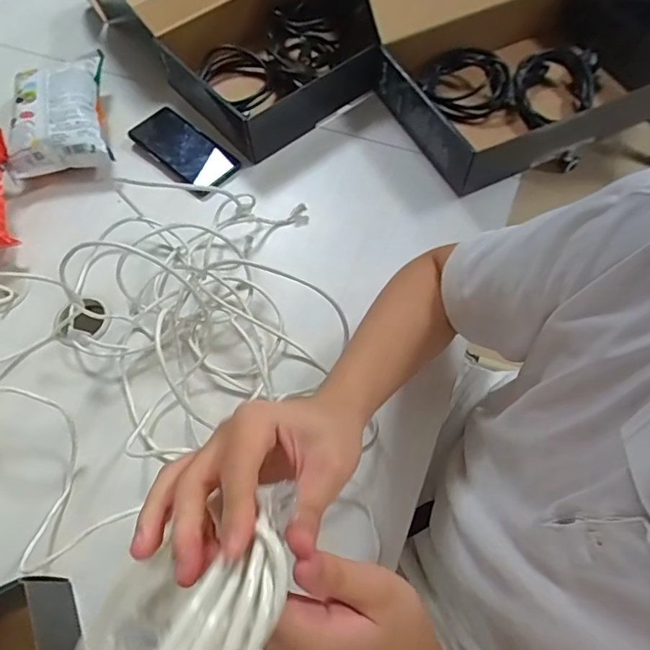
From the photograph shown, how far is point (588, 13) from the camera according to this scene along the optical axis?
871mm

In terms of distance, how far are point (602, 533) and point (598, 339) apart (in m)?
0.11

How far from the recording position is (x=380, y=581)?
0.887ft

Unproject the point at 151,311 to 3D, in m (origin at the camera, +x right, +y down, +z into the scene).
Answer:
(-0.203, -0.016, 0.588)

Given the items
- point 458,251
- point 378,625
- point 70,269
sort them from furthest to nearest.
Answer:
1. point 70,269
2. point 458,251
3. point 378,625

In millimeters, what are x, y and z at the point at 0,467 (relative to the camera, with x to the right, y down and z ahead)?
(-346, 152, 536)

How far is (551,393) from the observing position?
0.34 metres

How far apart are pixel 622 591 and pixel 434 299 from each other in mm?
256

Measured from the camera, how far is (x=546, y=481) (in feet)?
1.14

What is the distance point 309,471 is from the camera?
0.905 ft

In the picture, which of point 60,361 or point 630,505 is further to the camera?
point 60,361

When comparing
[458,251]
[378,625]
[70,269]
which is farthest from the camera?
[70,269]

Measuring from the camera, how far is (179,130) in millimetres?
727

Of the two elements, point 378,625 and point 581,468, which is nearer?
point 378,625

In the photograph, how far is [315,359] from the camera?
56.6 centimetres

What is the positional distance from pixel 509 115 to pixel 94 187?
60.3cm

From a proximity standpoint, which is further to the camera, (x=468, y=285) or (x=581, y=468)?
(x=468, y=285)

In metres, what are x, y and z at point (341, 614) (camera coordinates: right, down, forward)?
(0.009, 0.148, 0.258)

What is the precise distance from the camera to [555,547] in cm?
31.8

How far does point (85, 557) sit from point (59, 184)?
1.636ft

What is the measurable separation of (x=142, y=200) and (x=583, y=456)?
0.57m

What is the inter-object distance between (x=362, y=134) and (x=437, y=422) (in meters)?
0.43

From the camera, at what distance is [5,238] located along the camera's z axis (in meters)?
0.63
